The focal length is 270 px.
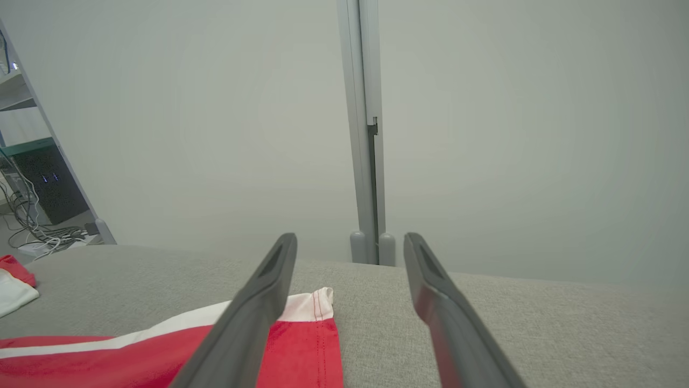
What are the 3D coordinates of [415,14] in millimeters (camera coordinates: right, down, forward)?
(117, -333, 430)

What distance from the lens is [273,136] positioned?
0.61 metres

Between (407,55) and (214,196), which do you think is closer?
(407,55)

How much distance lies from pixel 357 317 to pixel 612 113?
0.51m

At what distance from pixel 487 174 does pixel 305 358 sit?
0.47 metres

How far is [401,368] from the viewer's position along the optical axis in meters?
0.20

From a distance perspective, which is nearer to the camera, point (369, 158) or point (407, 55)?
point (407, 55)

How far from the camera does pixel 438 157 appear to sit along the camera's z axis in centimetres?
52.3

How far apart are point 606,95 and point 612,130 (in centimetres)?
5.8

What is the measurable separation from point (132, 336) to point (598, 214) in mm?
700

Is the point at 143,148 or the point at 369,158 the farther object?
the point at 143,148

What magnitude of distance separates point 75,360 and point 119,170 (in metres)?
0.85

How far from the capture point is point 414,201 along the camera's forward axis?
582 millimetres

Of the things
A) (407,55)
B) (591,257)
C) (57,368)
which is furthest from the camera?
(591,257)

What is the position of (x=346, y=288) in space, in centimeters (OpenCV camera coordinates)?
(0.2, 7.9, 29.2)

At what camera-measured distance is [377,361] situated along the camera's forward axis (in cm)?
20.2

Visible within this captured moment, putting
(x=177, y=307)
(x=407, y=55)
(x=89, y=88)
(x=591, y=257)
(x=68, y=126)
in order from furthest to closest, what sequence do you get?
(x=68, y=126), (x=89, y=88), (x=591, y=257), (x=407, y=55), (x=177, y=307)

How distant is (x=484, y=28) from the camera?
0.41m

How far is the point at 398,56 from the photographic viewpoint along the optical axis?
0.47 m

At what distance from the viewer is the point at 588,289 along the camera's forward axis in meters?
0.27

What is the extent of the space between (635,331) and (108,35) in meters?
1.05

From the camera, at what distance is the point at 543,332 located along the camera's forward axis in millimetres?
215

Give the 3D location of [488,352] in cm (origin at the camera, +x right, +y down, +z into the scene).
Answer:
(3.3, 3.2, 6.1)
